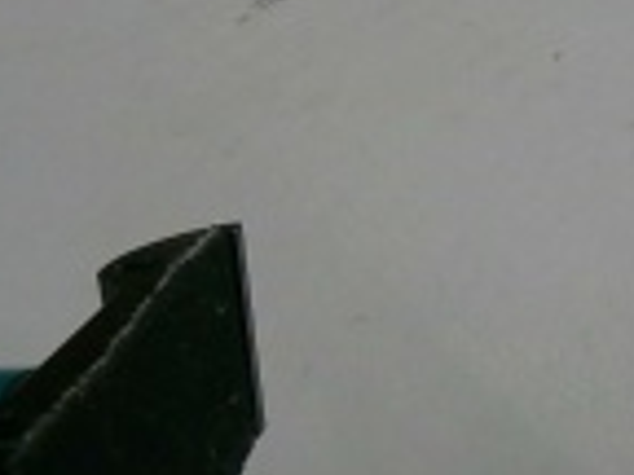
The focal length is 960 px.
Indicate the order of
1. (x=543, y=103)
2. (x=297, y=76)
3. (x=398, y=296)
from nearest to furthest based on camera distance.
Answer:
(x=398, y=296) < (x=543, y=103) < (x=297, y=76)

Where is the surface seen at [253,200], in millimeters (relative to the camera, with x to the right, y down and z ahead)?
(-13, -8, 219)

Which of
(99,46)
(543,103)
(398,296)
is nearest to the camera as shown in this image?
(398,296)

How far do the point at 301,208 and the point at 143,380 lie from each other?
0.432 ft

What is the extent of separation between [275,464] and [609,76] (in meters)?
0.122

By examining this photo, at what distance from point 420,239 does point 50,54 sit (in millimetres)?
123

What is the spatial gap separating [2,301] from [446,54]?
11.5 cm

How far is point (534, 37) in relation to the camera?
0.241 m

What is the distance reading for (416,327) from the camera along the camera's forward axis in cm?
18.6

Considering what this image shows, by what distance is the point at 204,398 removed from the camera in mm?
95

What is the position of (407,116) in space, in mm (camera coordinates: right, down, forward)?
(22, -29, 228)

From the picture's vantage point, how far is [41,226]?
8.88 inches

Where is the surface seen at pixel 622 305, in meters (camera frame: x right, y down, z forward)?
(0.059, 0.013, 0.179)

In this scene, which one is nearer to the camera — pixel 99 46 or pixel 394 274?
pixel 394 274

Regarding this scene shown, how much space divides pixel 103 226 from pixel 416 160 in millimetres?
69

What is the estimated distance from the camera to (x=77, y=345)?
3.26 inches

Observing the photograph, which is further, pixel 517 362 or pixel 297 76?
pixel 297 76

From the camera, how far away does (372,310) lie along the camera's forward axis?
0.191 m

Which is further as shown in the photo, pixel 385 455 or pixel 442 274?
pixel 442 274

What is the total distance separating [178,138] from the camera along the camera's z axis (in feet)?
0.781

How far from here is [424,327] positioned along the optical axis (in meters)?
0.185

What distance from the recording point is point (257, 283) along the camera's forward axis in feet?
0.662

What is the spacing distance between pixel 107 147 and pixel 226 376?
149 millimetres
